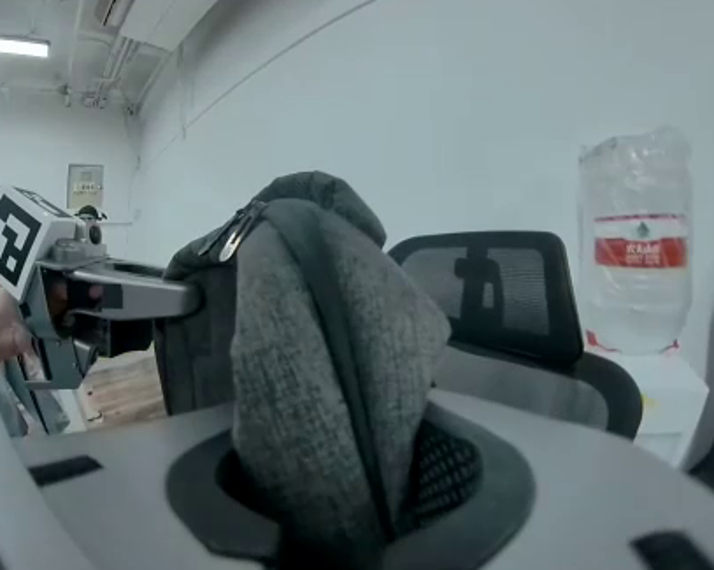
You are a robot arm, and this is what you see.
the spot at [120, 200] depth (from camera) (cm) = 259
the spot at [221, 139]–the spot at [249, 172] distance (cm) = 43
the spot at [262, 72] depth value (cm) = 111
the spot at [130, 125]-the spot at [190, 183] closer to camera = spot at [190, 183]
